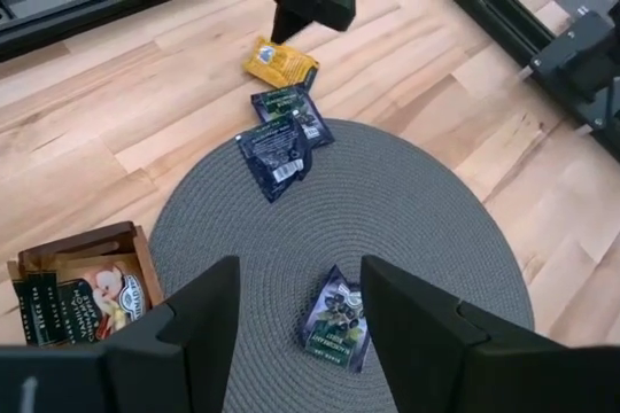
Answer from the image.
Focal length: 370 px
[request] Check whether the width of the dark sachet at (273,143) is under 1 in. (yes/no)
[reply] No.
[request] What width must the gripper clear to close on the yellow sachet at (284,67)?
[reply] Just about 7.4 cm.
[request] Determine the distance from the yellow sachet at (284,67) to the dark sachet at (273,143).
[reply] It comes to 10.8 cm.
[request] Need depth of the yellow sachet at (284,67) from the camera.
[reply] Somewhere near 40.6 cm.
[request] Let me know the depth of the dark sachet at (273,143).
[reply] The depth is 35.4 cm.
